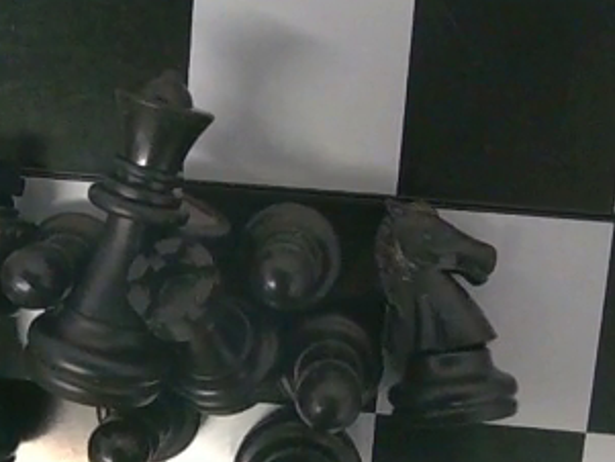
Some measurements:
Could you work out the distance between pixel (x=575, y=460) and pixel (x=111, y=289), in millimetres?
Around 74 mm.
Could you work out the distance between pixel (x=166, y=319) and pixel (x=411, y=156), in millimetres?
Around 45 mm.
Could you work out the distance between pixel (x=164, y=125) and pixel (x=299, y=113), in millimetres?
Around 29 mm.
